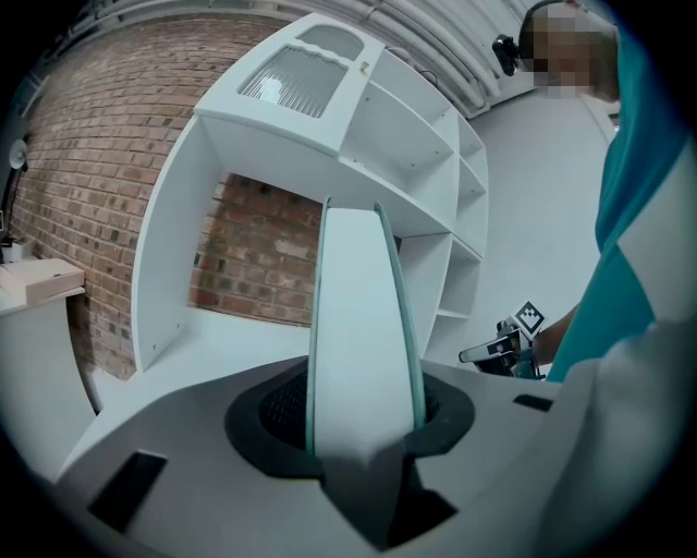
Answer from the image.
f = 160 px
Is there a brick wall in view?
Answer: Yes, behind the shelving.
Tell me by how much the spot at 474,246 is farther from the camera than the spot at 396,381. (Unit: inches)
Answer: 18 inches
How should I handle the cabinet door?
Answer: Open and close it gently, since it has a glass-like panel that could break.
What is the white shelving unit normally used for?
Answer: Storing or displaying things.
